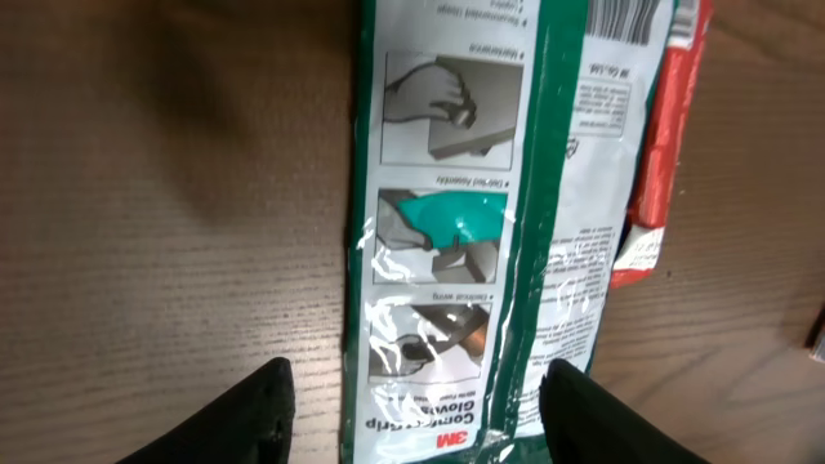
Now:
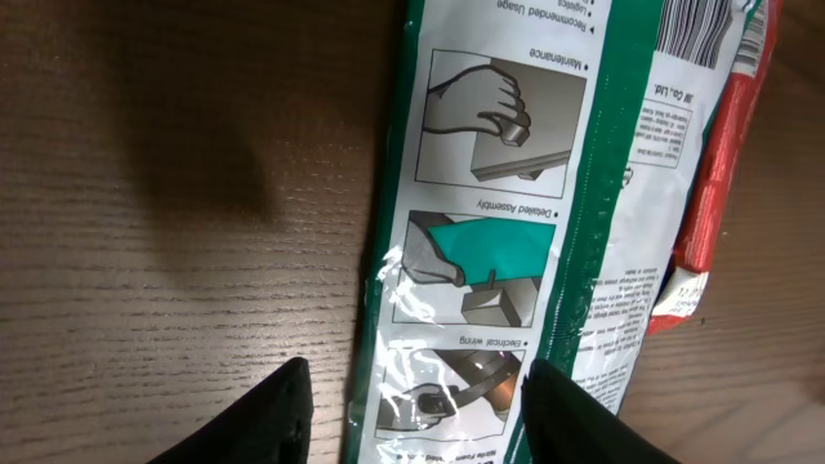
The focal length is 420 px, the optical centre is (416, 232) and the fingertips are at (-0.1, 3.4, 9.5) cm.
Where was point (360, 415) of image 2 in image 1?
[354, 365]
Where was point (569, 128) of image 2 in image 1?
[511, 109]
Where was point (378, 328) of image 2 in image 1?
[362, 289]
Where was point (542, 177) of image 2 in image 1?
[491, 153]
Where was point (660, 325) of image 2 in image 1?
[623, 278]
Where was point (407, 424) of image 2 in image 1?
[395, 370]
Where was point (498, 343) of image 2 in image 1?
[466, 297]
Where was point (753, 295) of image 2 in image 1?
[717, 248]
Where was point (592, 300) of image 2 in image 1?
[549, 257]
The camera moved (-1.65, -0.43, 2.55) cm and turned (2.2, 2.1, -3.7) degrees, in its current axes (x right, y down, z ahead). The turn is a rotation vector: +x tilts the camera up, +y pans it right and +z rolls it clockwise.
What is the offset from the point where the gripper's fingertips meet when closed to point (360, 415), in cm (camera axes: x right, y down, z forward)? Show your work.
In image 1: (354, 365)
Lens distortion: small
Corrected for the turn = (354, 365) rotated by (-2.2, -2.1, 3.7) degrees = (328, 379)
Parallax in y = 379 - 415 = -36 px
Pixels from centre = 379 - 232 = 147 px
Depth = (focal length * move down - pixels from centre * move ahead) / parallax = (420 * (-0.43) - 147 * 2.55) / (-36) = (-180.6 - 374.85) / (-36) = -555.45 / (-36) = 15.4 cm
Right of the camera = (x - centre x) * depth / focal length = (360 - 416) * 15.4 / 420 = -2.1 cm
Down from the camera = (y - centre y) * depth / focal length = (415 - 232) * 15.4 / 420 = 6.7 cm
Offset = (right, down, depth) - fingertips = (-2.1, 6.7, 15.4) - (-0.1, 3.4, 9.5) = (-2.0, 3.3, 5.9) cm
Between the fingers? no
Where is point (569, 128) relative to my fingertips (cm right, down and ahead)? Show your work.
In image 1: (511, 109)
Lens distortion: small
Corrected for the turn = (511, 109) rotated by (-2.2, -2.1, 3.7) degrees = (501, 133)
Parallax in x = 501 - 569 = -68 px
Pixels from centre = 501 - 416 = 85 px
Depth = (focal length * move right - pixels from centre * move ahead) / parallax = (420 * (-1.65) - 85 * 2.55) / (-68) = (-693 - 216.75) / (-68) = -909.75 / (-68) = 13.4 cm
Right of the camera = (x - centre x) * depth / focal length = (569 - 416) * 13.4 / 420 = 4.9 cm
Down from the camera = (y - centre y) * depth / focal length = (128 - 232) * 13.4 / 420 = -3.3 cm
Offset = (right, down, depth) - fingertips = (4.9, -3.3, 13.4) - (-0.1, 3.4, 9.5) = (5.0, -6.7, 3.9) cm
Between the fingers? no
